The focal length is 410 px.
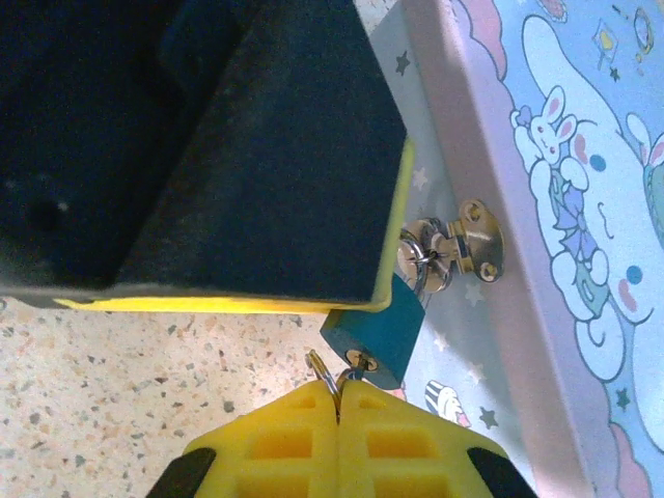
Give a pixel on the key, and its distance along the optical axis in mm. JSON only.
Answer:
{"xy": [352, 377], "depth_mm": 94}

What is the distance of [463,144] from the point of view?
0.348ft

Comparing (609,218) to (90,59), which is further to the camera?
(609,218)

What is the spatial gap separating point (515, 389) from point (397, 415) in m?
0.047

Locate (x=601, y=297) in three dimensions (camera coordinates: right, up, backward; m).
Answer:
(0.071, -0.012, -0.107)

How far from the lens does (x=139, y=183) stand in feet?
0.152

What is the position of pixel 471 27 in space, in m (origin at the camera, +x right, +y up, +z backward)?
(0.037, 0.060, -0.106)

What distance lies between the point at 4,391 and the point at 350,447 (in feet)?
0.325

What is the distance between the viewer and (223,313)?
0.136 m

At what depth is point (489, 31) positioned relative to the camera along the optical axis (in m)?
0.110

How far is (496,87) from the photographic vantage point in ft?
0.347

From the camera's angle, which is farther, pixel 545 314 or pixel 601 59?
pixel 601 59

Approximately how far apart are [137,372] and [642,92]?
19.2 centimetres

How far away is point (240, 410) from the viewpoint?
13.2cm

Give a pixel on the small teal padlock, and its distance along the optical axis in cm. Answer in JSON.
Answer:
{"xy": [372, 330], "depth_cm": 8.7}

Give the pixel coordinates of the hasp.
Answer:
(457, 248)

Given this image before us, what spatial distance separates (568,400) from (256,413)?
0.233 ft

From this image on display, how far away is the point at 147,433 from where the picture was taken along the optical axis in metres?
0.119

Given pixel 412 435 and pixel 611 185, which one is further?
pixel 611 185

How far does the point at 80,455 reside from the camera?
111 mm
